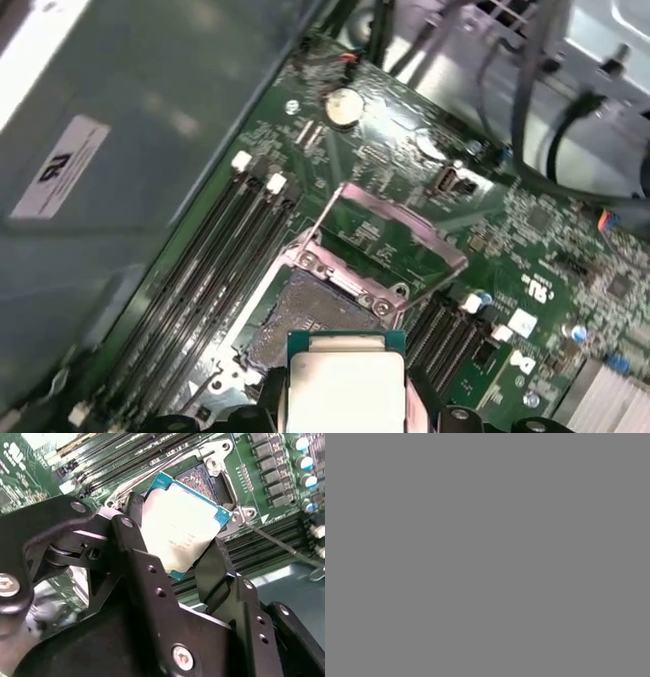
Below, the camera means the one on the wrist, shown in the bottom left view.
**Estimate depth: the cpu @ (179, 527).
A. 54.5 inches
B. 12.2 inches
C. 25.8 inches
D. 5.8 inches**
D.

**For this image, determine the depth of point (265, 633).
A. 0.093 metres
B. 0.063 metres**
A.

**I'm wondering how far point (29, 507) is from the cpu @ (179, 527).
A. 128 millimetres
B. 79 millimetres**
B.

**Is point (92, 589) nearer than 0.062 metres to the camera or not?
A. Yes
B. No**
B.

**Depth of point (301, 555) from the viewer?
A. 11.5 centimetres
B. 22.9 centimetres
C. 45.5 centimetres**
B.

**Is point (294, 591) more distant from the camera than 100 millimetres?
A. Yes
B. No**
A.

